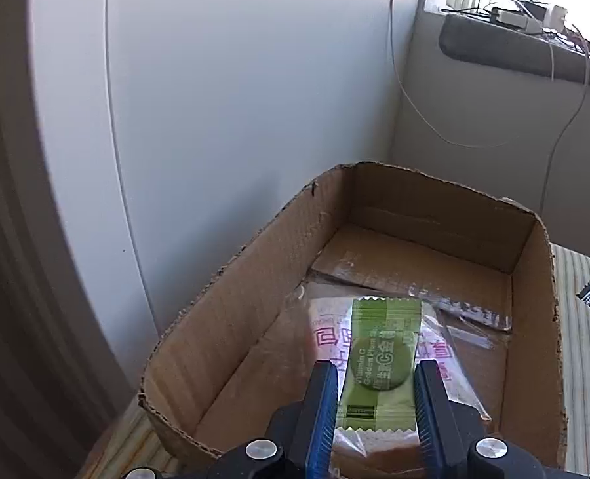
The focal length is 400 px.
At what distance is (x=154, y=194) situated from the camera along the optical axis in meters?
0.199

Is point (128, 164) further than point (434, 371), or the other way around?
point (128, 164)

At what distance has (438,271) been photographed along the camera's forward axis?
0.984 ft

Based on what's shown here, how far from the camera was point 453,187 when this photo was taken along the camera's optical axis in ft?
0.977

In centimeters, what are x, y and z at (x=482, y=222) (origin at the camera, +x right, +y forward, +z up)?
(14.8, 29.6, 1.5)

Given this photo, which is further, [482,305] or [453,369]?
[482,305]

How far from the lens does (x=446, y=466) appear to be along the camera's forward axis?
67 millimetres

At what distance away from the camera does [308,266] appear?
294mm

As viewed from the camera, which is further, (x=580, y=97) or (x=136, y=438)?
(x=580, y=97)

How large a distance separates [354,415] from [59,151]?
0.448 feet

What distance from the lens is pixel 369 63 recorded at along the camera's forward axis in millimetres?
459

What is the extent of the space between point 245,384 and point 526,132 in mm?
627

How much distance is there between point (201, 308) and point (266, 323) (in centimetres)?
6.8

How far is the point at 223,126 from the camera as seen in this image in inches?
9.46

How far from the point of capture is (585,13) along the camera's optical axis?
94.1 cm

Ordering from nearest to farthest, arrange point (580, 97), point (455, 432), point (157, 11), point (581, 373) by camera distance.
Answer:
point (455, 432)
point (157, 11)
point (581, 373)
point (580, 97)

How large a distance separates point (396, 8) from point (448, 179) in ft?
1.126

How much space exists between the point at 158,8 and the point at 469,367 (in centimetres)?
26.0

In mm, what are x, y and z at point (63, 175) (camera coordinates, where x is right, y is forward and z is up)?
(-89, 134, 25)

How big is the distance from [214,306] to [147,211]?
0.060 m

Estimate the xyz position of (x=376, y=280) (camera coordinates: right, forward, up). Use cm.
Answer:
(5.9, 28.6, -2.9)

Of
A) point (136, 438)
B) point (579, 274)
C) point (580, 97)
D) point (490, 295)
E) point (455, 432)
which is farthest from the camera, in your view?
point (580, 97)

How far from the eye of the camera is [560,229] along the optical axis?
632 millimetres
